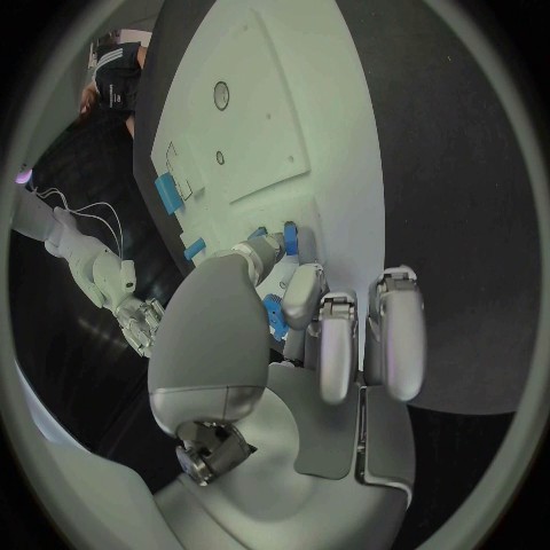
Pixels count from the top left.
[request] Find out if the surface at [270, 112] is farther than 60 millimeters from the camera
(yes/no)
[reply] yes
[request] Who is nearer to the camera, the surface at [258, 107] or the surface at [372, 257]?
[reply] surface at [258, 107]
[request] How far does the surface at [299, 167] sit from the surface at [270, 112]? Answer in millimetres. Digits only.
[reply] 40
